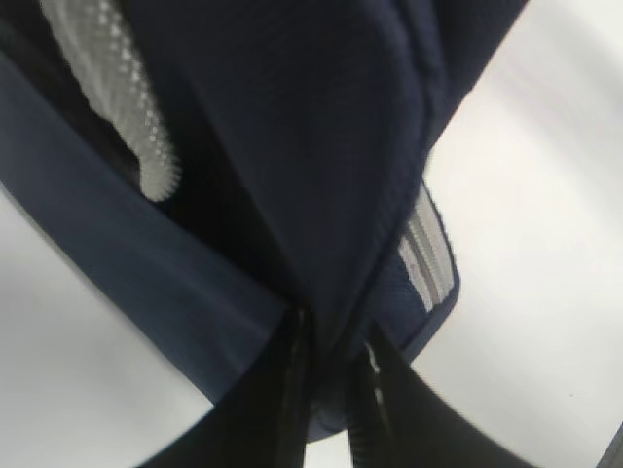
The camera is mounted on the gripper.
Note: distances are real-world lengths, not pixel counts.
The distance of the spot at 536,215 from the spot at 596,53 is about 16.2 cm.
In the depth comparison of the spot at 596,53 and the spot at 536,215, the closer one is the spot at 536,215.
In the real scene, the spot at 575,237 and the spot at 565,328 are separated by 6.3 cm, point to point.
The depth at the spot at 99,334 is 21.8 cm.
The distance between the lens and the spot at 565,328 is 29.8 cm.
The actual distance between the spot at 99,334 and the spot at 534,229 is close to 26.3 cm.
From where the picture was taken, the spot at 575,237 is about 32.2 cm away.
